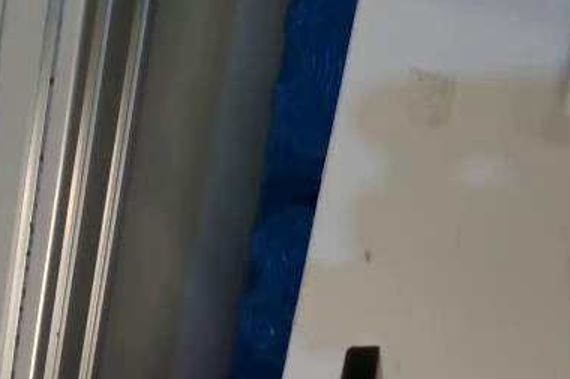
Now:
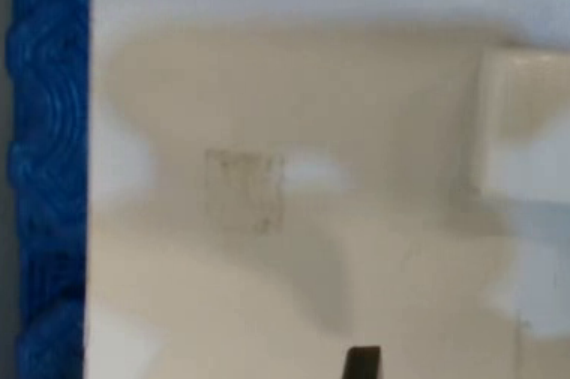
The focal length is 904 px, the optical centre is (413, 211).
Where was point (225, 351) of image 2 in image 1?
[401, 196]
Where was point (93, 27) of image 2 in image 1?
out of view
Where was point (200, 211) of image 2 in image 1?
[401, 108]
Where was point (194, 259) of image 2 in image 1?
[393, 137]
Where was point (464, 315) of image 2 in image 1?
[547, 194]
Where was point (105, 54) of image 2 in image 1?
[365, 9]
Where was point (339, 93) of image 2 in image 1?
[494, 47]
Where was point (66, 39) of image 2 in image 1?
[327, 14]
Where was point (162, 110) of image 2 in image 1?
[391, 45]
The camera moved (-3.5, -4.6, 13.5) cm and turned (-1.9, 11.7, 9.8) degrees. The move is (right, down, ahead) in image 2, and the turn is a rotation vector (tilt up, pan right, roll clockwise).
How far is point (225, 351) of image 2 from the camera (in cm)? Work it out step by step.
In image 1: (401, 196)
Lens distortion: small
Corrected for the turn = (401, 196) rotated by (1.9, -11.7, -9.8) degrees = (209, 184)
Disparity in y = 184 - 351 = -167 px
Pixels from centre = 184 - 211 = -27 px
Depth = (focal length · move down - pixels from centre · move ahead) / disparity = (904 · (-4.6) - (-27) · 13.5) / (-167) = (-4158.4 - (-364.5)) / (-167) = -3793.9 / (-167) = 22.7 cm
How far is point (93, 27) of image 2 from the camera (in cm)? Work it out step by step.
In image 1: out of view, so can't triangulate
Estimated depth ≈ 20.9 cm
